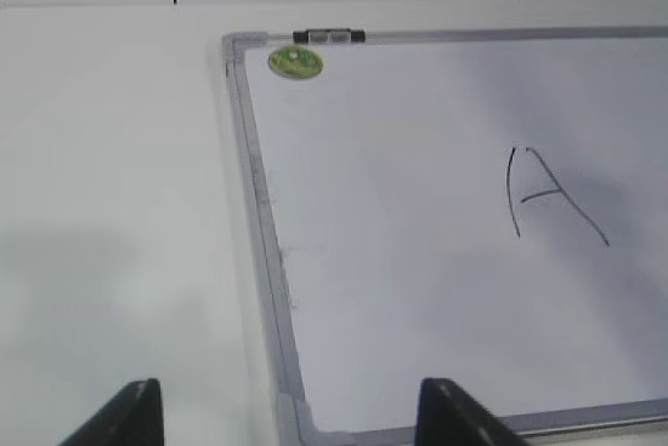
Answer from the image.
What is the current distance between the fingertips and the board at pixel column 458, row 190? The board is 416 millimeters away.
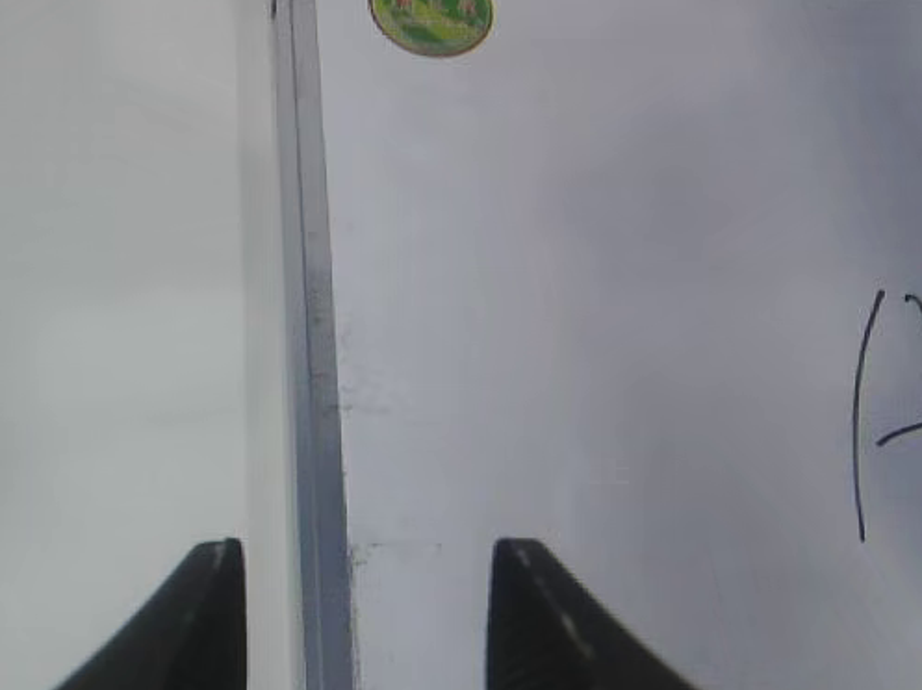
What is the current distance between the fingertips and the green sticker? The green sticker is 329 millimeters away.
